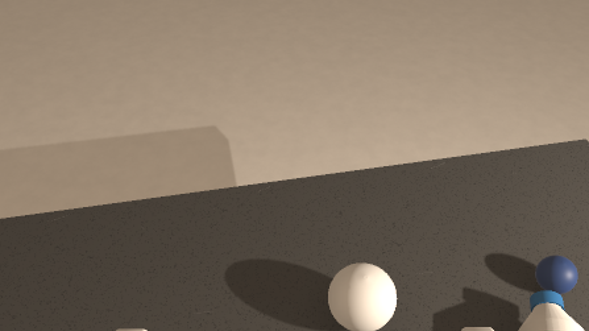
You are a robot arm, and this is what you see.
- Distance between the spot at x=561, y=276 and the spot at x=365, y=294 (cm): 21.3
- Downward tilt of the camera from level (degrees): 42
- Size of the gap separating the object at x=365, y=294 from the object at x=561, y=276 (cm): 16.1
